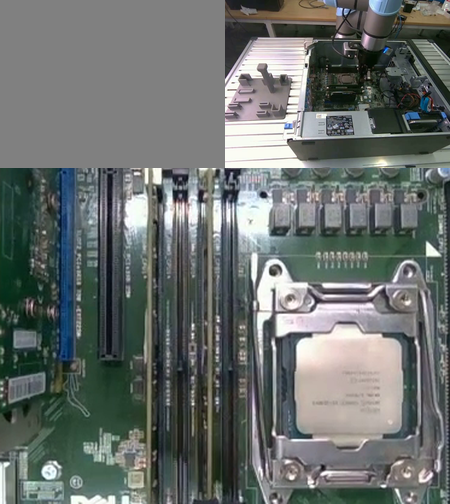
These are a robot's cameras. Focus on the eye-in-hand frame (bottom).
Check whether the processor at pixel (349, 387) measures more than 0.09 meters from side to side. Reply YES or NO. NO.
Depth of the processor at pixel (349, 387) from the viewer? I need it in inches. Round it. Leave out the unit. 8
